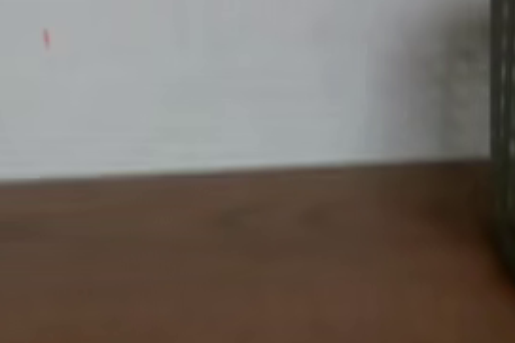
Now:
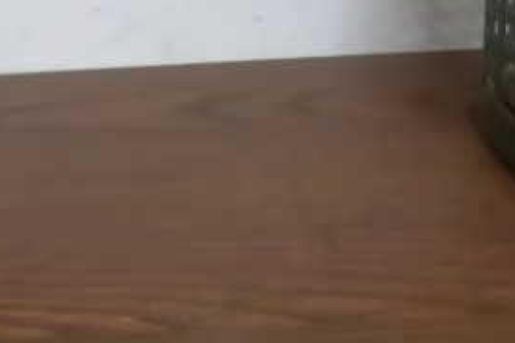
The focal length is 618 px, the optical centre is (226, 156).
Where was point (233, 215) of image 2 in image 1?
[261, 332]
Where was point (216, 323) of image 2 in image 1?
out of view
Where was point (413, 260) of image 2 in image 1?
out of view
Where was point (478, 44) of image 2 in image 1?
[486, 153]
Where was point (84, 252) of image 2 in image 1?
out of view
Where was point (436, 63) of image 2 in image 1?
[449, 172]
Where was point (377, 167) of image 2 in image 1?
[393, 284]
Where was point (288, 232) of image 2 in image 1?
out of view
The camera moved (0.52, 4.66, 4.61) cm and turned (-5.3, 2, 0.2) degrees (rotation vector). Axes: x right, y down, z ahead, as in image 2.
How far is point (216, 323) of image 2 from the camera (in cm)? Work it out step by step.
Match in image 1: out of view, so can't triangulate
Depth by eye: about 32.5 cm
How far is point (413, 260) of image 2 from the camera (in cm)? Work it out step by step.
Match in image 1: out of view, so can't triangulate
Depth by eye: about 35.8 cm
